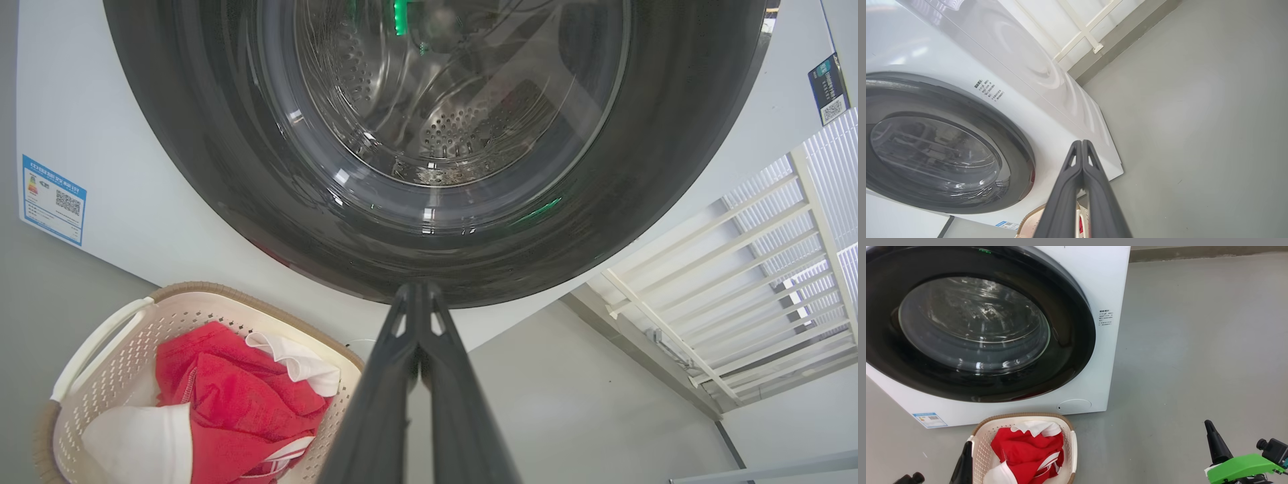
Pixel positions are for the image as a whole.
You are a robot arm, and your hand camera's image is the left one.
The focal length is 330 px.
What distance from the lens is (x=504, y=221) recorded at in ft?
1.27

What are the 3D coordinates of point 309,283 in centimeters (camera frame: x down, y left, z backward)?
(3.4, 16.1, -43.6)

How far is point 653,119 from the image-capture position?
0.28 m

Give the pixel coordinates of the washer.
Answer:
(134, 222)

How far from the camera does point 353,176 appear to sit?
37.7 centimetres

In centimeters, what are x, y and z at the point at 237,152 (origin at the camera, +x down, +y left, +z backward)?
(-10.2, 18.8, -31.5)

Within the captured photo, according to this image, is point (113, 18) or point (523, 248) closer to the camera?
point (113, 18)

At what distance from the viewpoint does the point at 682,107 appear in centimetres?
26.8

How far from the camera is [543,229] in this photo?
1.229ft

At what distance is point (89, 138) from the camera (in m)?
0.30

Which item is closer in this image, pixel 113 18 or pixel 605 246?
pixel 113 18

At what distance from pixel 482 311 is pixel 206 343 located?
0.36 metres

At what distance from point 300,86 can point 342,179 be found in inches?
4.02

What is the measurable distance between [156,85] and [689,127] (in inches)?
17.35

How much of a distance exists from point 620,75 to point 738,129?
0.12m

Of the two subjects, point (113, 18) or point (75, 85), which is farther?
point (75, 85)

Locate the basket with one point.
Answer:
(101, 376)

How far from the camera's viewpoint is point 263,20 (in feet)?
0.84

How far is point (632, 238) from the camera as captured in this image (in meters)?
0.33
